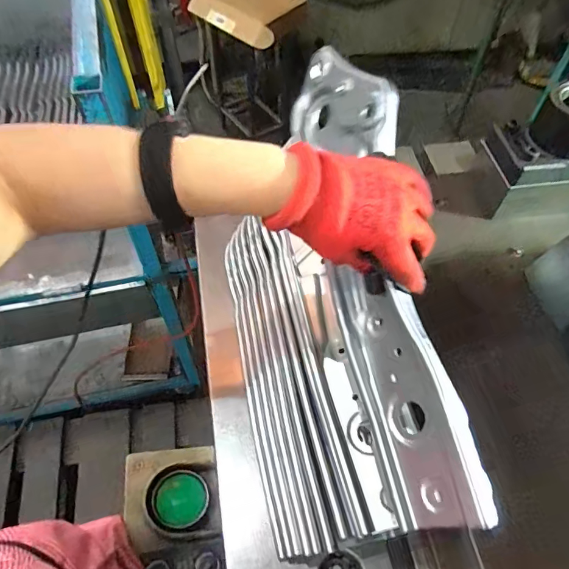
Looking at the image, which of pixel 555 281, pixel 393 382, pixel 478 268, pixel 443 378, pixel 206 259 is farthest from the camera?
pixel 206 259

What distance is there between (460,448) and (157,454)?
44.9 cm

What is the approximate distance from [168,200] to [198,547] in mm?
623

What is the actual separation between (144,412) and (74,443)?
0.780 ft

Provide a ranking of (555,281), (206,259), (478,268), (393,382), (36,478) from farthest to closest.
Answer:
(36,478) > (206,259) > (478,268) > (555,281) > (393,382)

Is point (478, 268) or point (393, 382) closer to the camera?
point (393, 382)

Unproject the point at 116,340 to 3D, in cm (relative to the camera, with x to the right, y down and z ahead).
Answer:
(-57.8, 20.4, 150.1)

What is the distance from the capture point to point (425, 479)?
1.027ft

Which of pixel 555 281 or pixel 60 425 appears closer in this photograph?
pixel 555 281

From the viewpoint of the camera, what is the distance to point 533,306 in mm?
446

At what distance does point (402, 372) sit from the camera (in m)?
0.342

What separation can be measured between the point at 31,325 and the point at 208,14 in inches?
60.09

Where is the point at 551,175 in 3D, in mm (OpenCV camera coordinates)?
(287, -113, 476)

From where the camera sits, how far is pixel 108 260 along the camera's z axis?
97.1 cm

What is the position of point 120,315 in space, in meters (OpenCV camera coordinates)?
(-0.382, 0.081, 1.030)

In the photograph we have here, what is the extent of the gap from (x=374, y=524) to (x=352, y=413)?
0.096 metres

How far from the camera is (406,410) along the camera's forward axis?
33.6cm

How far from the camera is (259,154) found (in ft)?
1.020

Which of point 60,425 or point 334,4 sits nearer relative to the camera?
point 60,425

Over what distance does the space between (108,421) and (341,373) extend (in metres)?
1.233

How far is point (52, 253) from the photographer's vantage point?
1004 mm

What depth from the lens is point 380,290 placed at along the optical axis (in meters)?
0.356

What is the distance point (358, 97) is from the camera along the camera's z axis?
1.335 ft
